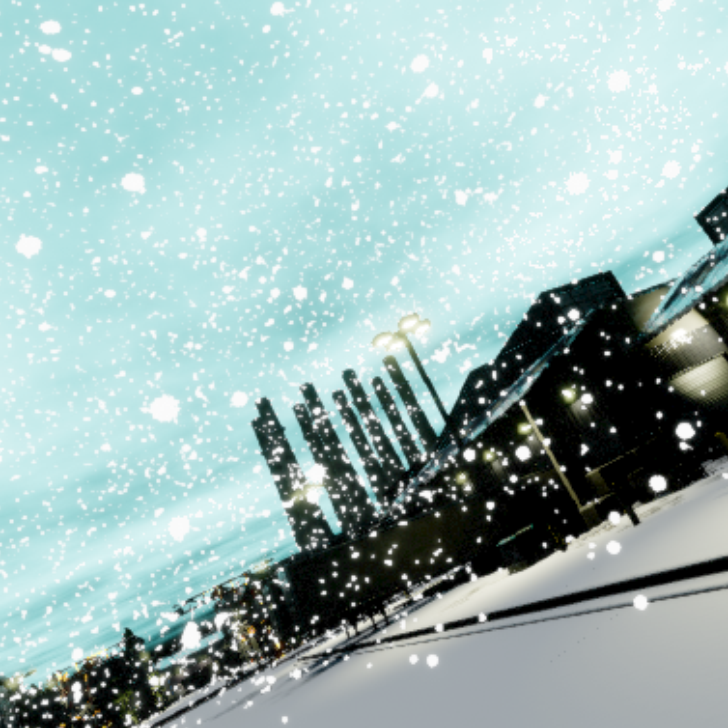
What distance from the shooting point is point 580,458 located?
31.0 meters

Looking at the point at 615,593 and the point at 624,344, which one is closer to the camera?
the point at 615,593

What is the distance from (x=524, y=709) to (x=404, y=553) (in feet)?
72.6

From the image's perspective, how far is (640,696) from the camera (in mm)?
5512

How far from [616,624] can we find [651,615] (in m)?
0.62

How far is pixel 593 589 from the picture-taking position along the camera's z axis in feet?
33.9

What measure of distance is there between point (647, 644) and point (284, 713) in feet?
49.6

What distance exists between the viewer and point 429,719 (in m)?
8.96

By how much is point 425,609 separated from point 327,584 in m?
4.56

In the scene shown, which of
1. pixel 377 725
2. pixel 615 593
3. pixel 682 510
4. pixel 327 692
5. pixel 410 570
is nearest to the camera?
pixel 615 593

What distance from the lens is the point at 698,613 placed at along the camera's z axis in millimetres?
6921

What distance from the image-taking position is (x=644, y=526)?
1450 cm

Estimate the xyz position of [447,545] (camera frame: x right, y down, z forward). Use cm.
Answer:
(413, 865, 2918)

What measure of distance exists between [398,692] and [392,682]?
1.62m

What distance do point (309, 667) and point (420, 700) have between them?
2419 centimetres

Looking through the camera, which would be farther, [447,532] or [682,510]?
[447,532]

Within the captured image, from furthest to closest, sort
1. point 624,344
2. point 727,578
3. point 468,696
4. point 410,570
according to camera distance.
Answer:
1. point 410,570
2. point 624,344
3. point 468,696
4. point 727,578

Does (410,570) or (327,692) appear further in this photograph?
(410,570)

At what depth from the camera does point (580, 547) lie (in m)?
17.4

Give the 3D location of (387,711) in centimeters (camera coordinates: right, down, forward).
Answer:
(49, 622, 1113)

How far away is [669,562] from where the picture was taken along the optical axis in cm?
876

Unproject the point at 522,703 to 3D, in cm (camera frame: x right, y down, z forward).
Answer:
(193, 406, 724)

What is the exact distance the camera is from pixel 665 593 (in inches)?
324
